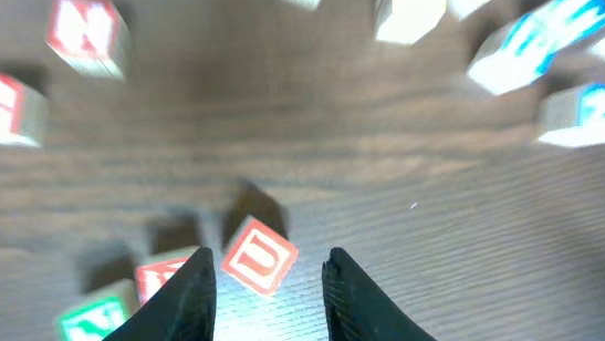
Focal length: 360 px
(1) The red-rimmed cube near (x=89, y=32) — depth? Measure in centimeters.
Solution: 18.6 cm.
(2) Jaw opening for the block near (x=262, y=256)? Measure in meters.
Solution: 0.033 m.
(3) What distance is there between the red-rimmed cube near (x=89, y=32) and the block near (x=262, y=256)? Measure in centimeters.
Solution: 14.7 cm.
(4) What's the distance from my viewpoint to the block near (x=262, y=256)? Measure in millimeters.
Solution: 187 mm.
